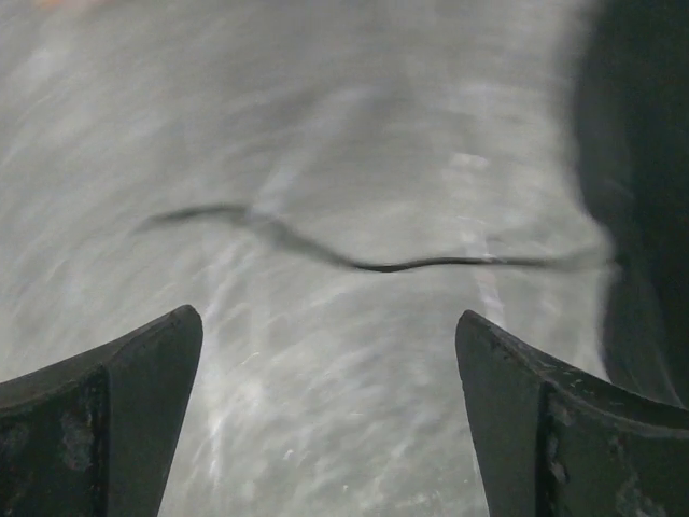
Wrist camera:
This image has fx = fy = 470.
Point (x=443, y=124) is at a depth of 26 cm.
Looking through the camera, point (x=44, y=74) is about 24 cm away.
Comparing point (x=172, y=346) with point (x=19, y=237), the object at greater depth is point (x=19, y=237).
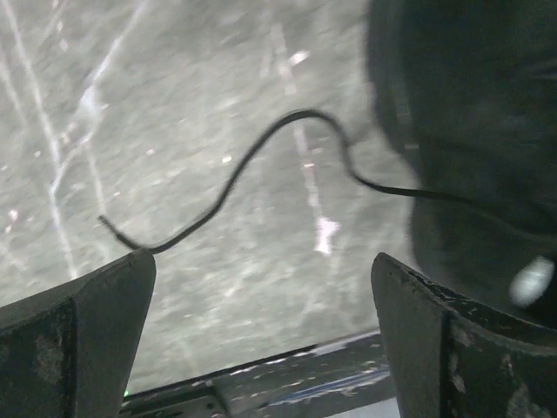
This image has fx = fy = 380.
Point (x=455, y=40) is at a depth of 17 cm.
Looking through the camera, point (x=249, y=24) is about 20 cm away.
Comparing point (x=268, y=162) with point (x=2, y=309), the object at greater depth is point (x=268, y=162).
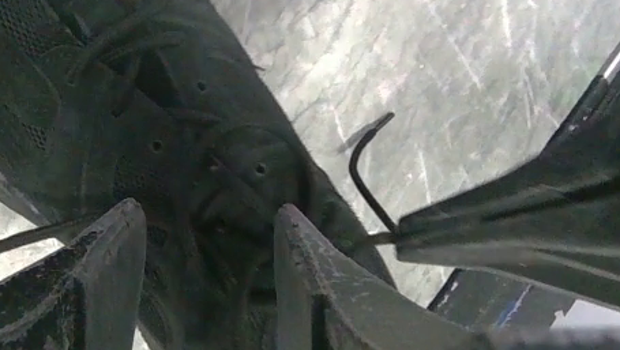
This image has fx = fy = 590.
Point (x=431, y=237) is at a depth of 18 cm.
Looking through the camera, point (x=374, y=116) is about 33 cm away.
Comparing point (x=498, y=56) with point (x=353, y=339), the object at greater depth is point (x=498, y=56).
